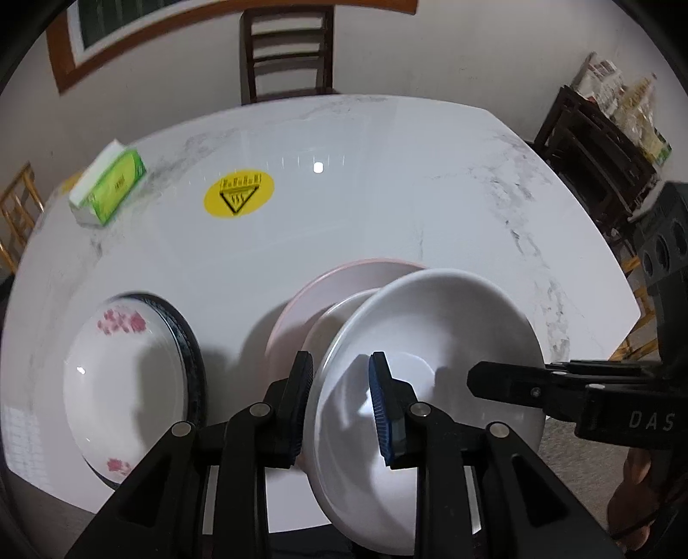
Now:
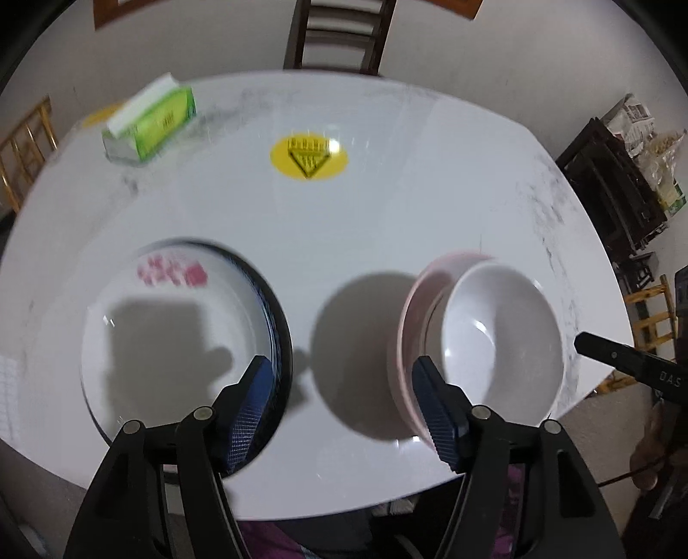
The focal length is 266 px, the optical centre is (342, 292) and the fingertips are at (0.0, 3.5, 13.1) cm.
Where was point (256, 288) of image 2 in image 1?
[174, 328]
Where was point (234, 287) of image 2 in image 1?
[161, 330]
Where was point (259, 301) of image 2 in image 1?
[174, 340]
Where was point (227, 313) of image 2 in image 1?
[162, 351]
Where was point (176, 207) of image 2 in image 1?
[130, 263]
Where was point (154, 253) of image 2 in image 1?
[106, 308]
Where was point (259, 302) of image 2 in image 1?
[175, 341]
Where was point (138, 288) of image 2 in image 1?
[100, 338]
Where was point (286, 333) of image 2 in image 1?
[201, 365]
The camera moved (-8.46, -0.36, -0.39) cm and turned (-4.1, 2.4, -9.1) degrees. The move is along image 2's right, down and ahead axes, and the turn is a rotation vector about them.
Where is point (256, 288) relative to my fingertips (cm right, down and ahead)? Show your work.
Match in image 1: (174, 328)
Lens distortion: too large to triangulate
Estimated depth ~ 18.3 cm
Right of the camera ~ -6.1 cm
Down from the camera ~ -0.3 cm
From the fingertips = (right, down, depth) - fingertips = (-6.1, -0.3, 18.3) - (0.0, 3.5, 13.1) = (-6.1, -3.8, 5.2) cm
If I closed now, would that point be between the fingertips? no
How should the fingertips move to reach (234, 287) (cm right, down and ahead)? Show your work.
Match in image 1: (161, 330)
Lens distortion: too large to triangulate
Estimated depth ~ 18.6 cm
Right of the camera ~ -8.1 cm
Down from the camera ~ -0.3 cm
From the fingertips = (right, down, depth) - fingertips = (-8.1, -0.3, 18.6) - (0.0, 3.5, 13.1) = (-8.1, -3.8, 5.5) cm
If I closed now, would that point be between the fingertips? no
